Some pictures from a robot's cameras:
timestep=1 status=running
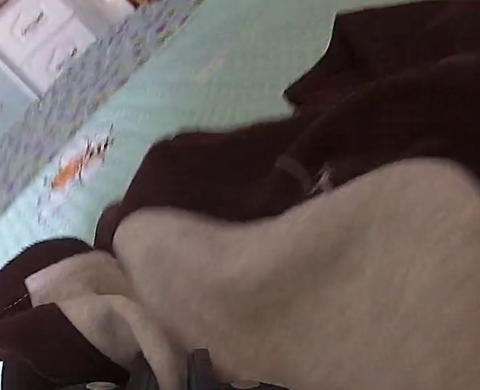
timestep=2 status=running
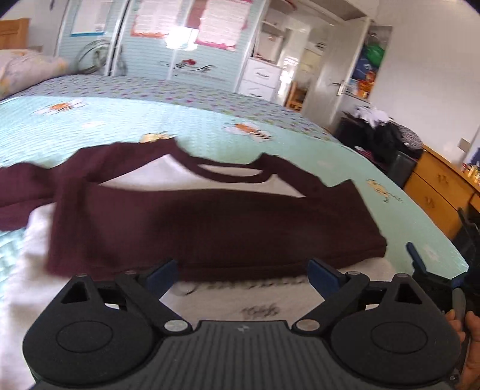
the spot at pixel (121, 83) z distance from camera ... 0.850 metres
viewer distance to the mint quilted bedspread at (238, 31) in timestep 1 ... 0.654 metres
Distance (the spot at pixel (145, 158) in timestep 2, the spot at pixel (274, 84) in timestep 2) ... 2.283 metres
